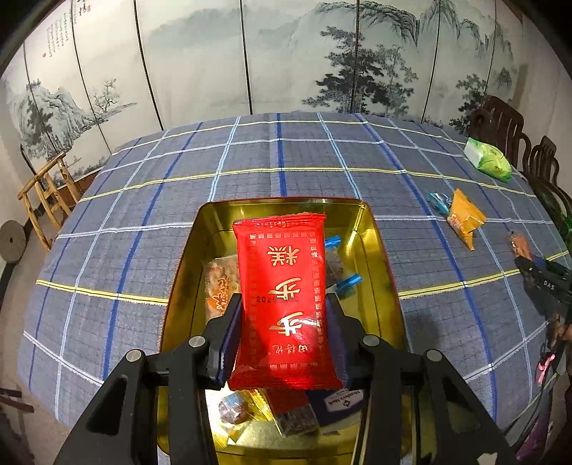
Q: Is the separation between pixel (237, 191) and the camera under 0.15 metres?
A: no
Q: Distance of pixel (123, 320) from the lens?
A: about 18.6 centimetres
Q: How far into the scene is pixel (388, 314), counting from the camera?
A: about 15.8 centimetres
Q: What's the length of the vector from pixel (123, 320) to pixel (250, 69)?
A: about 104.6 centimetres
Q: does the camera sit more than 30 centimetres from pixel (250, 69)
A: yes
